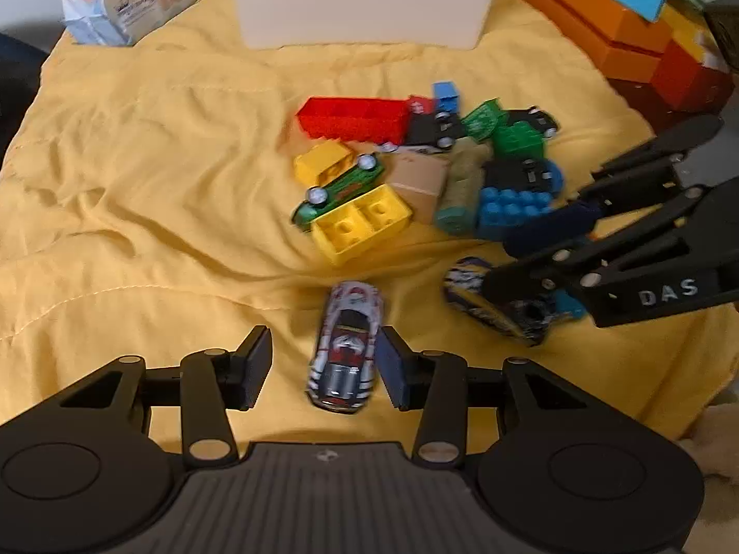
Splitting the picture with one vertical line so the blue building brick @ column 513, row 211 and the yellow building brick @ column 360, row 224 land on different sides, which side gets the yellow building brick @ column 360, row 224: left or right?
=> left
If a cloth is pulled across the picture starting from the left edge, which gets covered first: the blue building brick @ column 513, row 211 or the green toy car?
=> the green toy car
